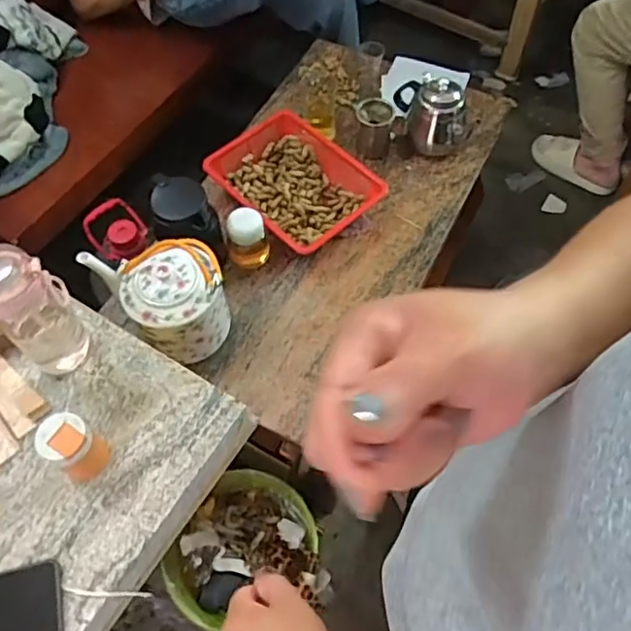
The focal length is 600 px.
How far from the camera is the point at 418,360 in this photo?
21.1cm

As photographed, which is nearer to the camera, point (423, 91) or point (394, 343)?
point (394, 343)

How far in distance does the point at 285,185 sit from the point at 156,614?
3.024 ft

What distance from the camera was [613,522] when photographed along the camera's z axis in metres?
0.214

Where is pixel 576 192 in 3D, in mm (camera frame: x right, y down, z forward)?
(779, -367, 1787)

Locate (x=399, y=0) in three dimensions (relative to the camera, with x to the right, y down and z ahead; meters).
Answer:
(0.296, -1.110, 2.106)

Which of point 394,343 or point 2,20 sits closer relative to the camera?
point 394,343

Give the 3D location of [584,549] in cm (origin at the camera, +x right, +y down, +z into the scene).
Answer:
(9.8, 8.5, 21.8)

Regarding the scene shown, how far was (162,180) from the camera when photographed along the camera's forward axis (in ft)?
3.323

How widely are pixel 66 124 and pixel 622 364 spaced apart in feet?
5.259

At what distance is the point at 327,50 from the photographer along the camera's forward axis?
1424mm

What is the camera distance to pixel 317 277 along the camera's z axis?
1.114 metres

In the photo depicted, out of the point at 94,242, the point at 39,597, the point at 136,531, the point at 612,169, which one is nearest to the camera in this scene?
the point at 136,531

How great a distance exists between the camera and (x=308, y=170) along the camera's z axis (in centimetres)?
120.9

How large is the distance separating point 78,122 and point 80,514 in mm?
1290

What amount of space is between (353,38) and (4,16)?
0.892 m

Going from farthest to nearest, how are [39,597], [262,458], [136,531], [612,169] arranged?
[612,169]
[262,458]
[39,597]
[136,531]

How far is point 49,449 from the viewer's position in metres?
0.594

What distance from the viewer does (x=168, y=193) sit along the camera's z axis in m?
1.003

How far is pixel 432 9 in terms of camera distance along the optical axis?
200.7cm

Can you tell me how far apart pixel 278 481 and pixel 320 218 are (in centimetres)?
51.1

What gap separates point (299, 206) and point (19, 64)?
88.0 centimetres

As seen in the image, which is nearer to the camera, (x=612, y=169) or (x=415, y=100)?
(x=415, y=100)
